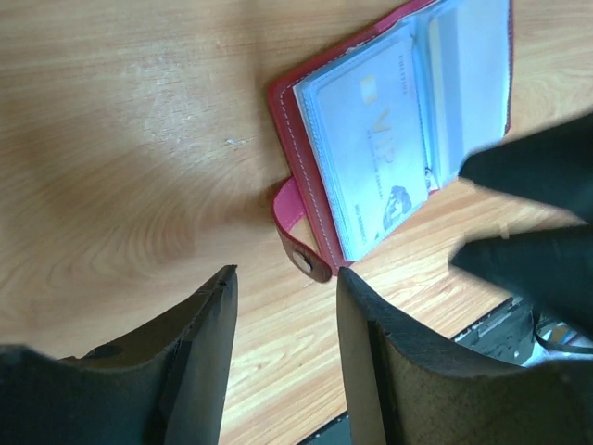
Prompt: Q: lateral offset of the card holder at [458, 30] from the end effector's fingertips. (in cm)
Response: right by 8.1 centimeters

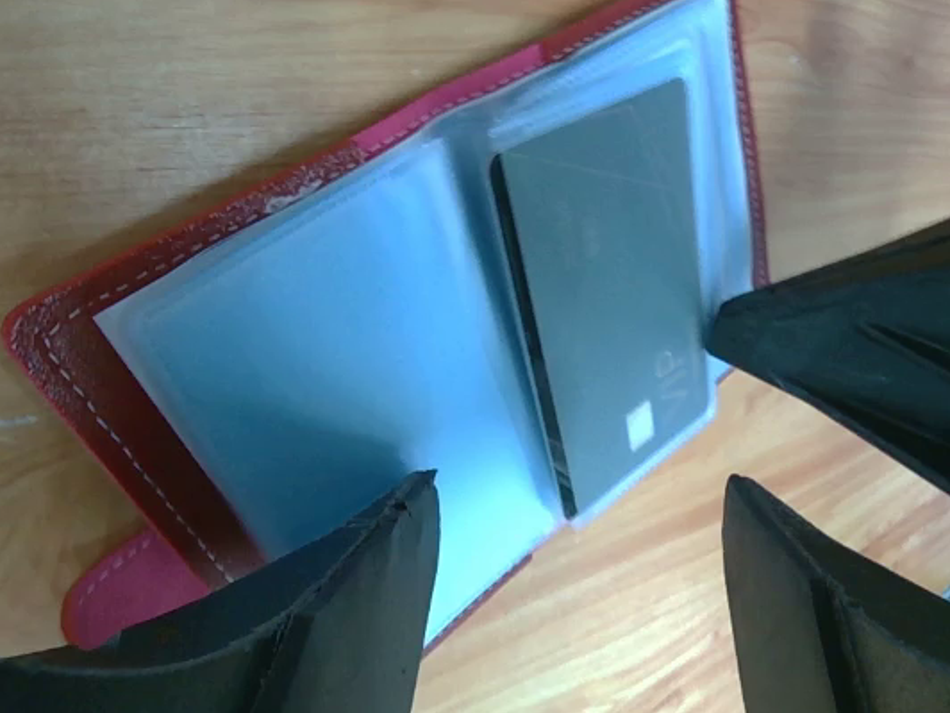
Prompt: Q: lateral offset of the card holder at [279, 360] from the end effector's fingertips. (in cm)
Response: left by 4.9 centimeters

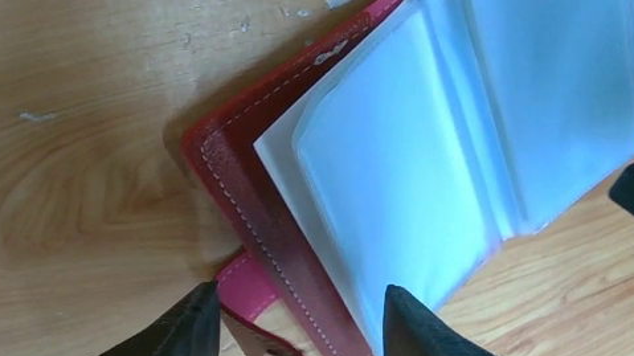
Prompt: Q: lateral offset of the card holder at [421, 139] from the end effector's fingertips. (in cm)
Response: right by 3.3 centimeters

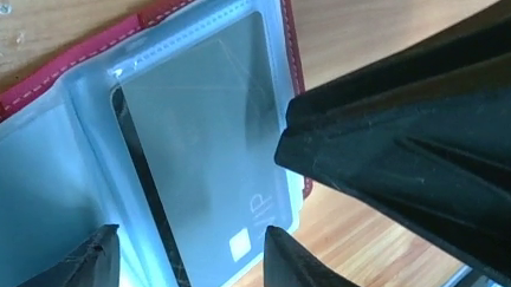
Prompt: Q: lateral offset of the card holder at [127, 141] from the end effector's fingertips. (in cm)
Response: left by 1.6 centimeters

